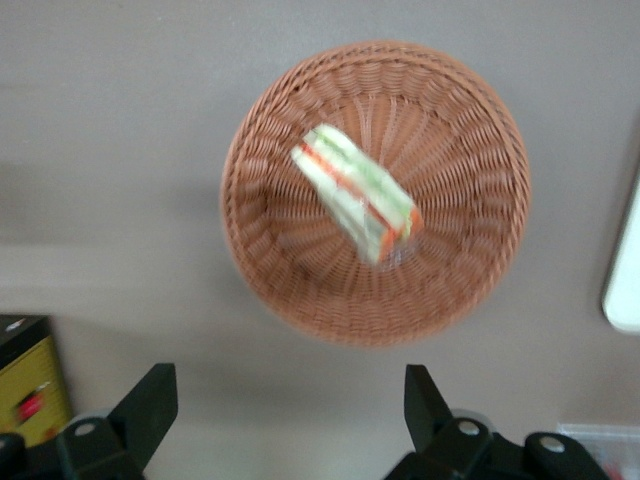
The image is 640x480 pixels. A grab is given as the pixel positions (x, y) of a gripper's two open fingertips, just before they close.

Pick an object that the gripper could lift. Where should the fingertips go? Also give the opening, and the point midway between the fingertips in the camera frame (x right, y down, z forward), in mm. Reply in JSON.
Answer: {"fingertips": [[348, 236], [411, 182]], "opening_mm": 69, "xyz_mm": [47, -29, 324]}

